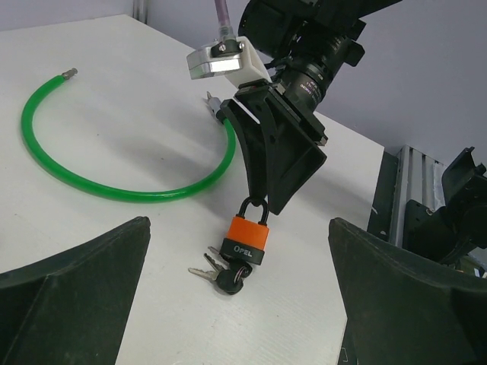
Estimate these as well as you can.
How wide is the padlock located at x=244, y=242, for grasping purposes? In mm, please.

40 millimeters

